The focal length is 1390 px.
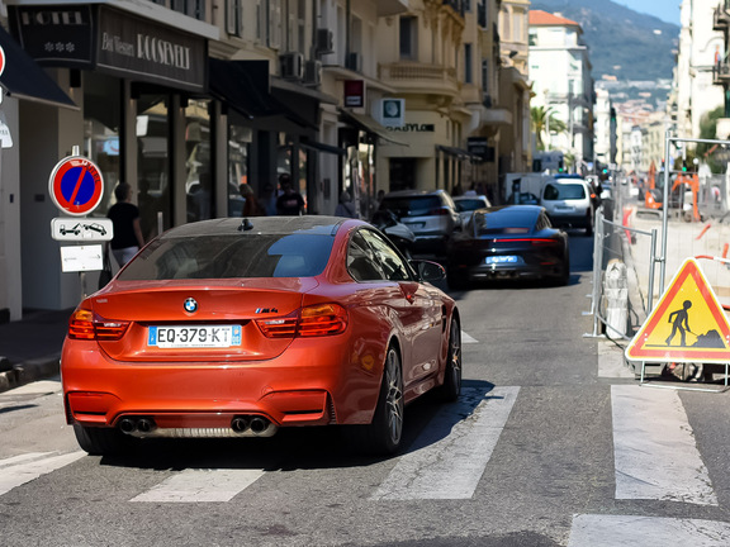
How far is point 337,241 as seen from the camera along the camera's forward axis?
8251 mm

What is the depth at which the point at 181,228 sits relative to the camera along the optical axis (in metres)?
8.80

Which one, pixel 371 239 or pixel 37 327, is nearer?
pixel 371 239

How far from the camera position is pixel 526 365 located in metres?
12.5

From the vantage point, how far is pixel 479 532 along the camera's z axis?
19.6 feet

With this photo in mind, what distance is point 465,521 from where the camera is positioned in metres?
6.22

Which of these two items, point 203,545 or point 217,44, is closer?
point 203,545

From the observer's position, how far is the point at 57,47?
17.4m

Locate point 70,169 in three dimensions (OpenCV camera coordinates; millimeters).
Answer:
(-2857, -1014, 13508)

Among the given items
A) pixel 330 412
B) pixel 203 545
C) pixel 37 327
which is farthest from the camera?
pixel 37 327

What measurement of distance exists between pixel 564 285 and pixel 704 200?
16.4 feet

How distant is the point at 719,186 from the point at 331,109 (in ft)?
43.7

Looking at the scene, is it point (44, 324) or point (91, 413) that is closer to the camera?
point (91, 413)

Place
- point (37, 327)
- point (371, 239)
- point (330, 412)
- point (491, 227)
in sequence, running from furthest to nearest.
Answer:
point (491, 227)
point (37, 327)
point (371, 239)
point (330, 412)

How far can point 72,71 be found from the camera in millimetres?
18834

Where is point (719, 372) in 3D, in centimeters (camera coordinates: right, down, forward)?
(297, 83, 1163)

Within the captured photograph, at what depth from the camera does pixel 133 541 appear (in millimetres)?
5935

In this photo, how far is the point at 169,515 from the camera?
645 cm

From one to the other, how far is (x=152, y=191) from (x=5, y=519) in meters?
16.4

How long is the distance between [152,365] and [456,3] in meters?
52.1

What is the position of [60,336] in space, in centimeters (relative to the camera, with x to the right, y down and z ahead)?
(-329, 68, 1502)

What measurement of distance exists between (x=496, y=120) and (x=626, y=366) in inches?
2422

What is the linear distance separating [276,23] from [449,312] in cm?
2140
